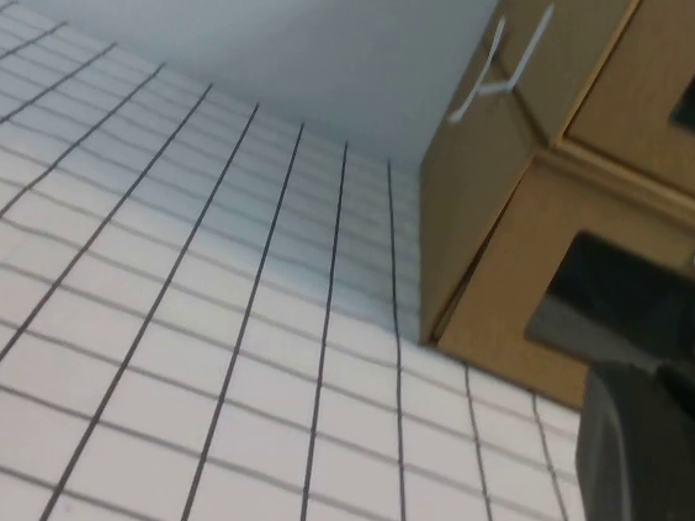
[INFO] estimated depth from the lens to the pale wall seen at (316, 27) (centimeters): 64.5
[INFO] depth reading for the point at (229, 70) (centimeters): 66.7
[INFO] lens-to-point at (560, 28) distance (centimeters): 44.9
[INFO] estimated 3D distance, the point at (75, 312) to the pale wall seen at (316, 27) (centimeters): 38.1
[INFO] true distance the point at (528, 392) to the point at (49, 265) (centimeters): 28.6
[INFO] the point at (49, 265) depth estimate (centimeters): 37.5
